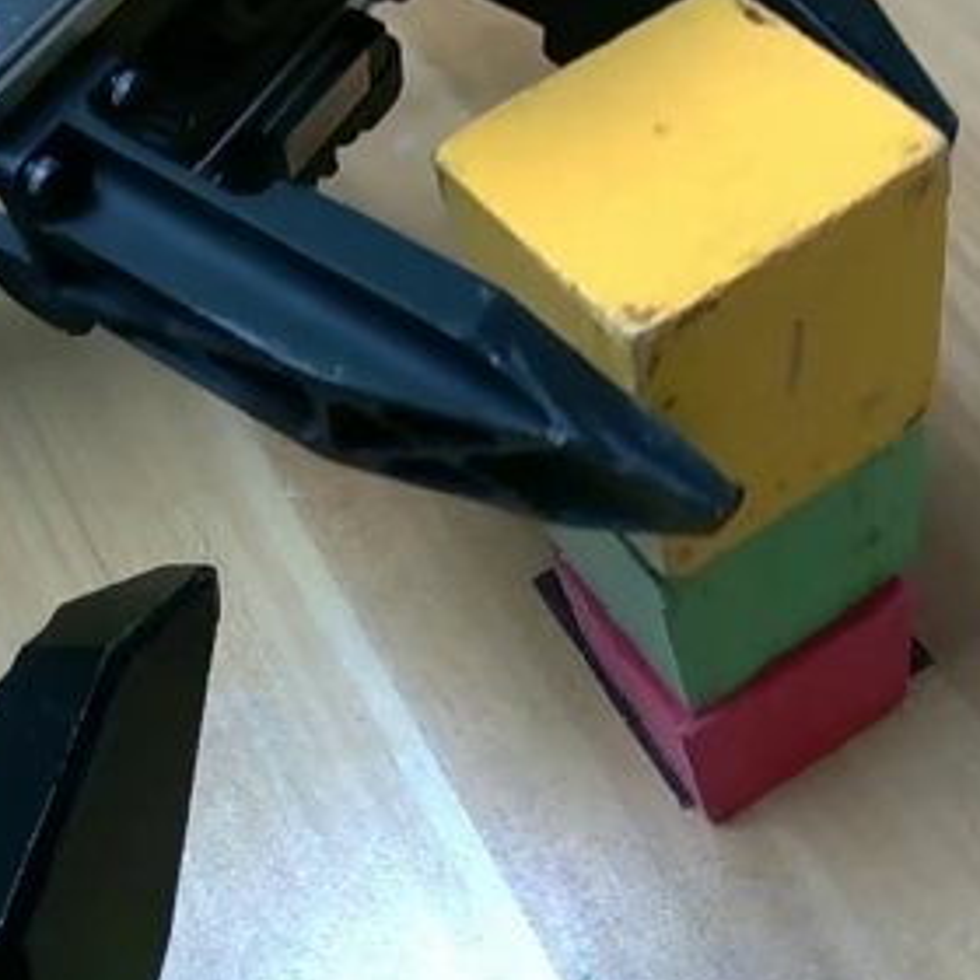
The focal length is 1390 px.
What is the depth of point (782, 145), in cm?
14.4
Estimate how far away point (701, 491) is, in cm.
13.3
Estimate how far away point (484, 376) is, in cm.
13.4
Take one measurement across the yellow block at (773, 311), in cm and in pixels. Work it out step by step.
Real size ≈ 5.7 cm
Edge pixels: (614, 46), (863, 460)
Apparent size = √((863 − 614)² + (460 − 46)²) = 483 px
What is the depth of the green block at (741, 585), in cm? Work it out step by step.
Real size ≈ 4.4 cm
Edge pixels: (618, 621), (917, 535)
Apparent size = √((917 − 618)² + (621 − 535)²) = 311 px
Depth = focal length × real size ÷ apparent size = 1390 × 4.4 ÷ 311 = 19.7 cm
